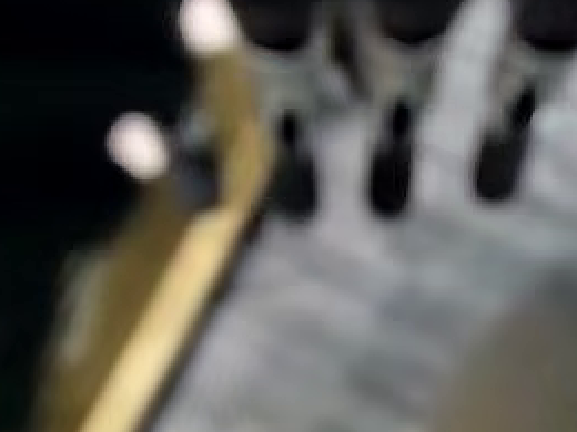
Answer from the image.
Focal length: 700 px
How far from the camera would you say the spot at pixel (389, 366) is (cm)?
Roughly 71 cm.

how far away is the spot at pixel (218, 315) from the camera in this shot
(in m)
Roughly 0.77 m.

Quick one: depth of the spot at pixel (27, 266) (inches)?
Roughly 5 in.

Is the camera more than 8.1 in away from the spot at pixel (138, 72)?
No.

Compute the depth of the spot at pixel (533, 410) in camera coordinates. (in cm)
Roughly 14 cm.

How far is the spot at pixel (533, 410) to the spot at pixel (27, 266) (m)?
Roughly 0.10 m.

